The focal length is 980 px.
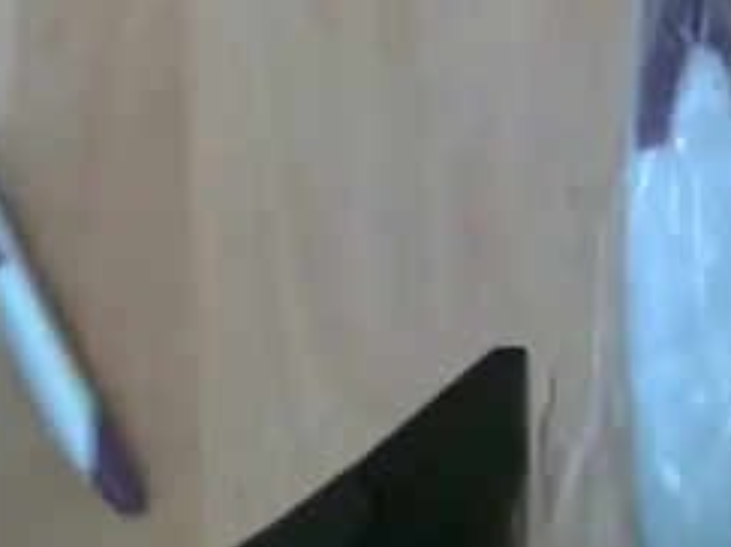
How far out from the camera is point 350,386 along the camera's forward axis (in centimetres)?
20.0

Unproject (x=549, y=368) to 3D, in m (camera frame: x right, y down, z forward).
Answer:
(0.035, 0.018, 0.185)

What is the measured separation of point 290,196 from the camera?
0.22 meters

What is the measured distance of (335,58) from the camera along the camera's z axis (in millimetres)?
224

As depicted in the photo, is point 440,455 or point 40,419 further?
point 40,419

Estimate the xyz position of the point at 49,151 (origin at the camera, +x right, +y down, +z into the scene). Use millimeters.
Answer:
(-74, -30, 248)

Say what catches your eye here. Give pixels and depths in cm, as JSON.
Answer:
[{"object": "purple-and-white toothbrush", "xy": [702, 169], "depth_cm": 7.5}]

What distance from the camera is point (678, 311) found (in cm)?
7.3

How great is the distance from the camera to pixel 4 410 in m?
0.23

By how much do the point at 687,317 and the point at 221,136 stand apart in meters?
0.17

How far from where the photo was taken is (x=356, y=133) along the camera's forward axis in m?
0.22

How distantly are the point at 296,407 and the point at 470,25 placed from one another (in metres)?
0.09

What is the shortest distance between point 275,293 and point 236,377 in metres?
0.02

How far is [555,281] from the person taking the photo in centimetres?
18.9

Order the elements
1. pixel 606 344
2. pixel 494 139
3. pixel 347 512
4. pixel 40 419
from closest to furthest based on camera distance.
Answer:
pixel 347 512 → pixel 606 344 → pixel 494 139 → pixel 40 419

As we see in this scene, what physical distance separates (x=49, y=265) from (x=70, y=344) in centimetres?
2.1

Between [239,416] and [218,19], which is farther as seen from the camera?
[218,19]

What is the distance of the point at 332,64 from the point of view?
8.83 inches
